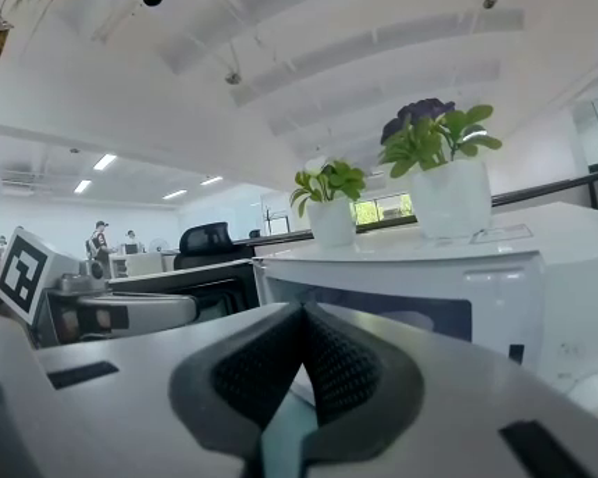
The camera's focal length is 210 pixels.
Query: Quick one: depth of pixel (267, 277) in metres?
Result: In this image, the depth of pixel (267, 277) is roughly 0.34 m.
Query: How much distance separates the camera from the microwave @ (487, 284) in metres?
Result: The picture puts the microwave @ (487, 284) at a depth of 0.11 m.
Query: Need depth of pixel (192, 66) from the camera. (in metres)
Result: Looking through the camera, pixel (192, 66) is about 2.18 m away.
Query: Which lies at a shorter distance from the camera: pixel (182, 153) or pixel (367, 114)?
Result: Of the two, pixel (182, 153) and pixel (367, 114), the one nearest the camera is pixel (182, 153).
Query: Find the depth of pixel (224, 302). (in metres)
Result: Pixel (224, 302) lies at roughly 0.32 m from the camera.
